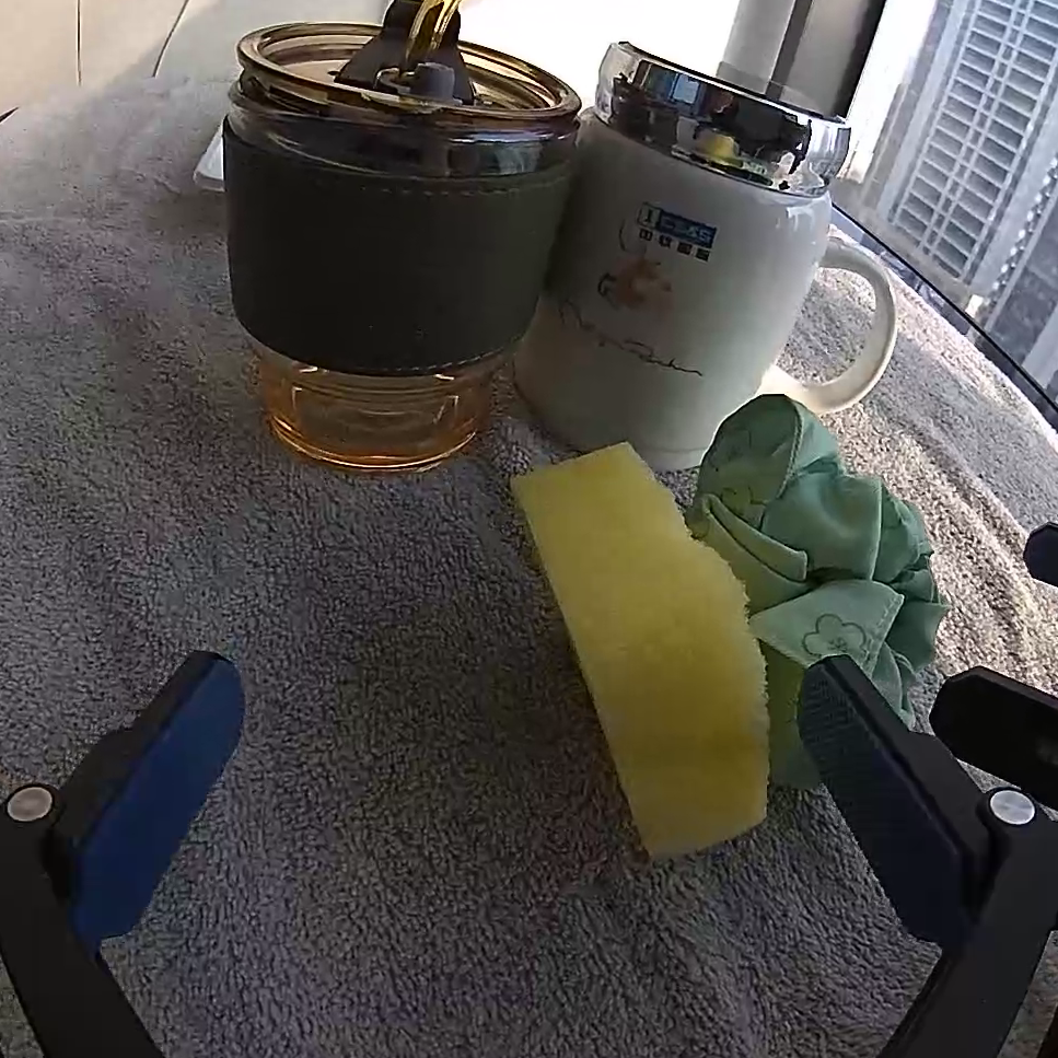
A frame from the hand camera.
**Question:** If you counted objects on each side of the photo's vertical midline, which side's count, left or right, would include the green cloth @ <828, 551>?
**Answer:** right

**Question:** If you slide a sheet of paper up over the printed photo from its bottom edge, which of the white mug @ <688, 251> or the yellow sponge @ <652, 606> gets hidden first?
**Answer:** the yellow sponge

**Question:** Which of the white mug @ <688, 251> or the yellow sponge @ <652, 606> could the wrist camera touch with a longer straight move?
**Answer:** the white mug

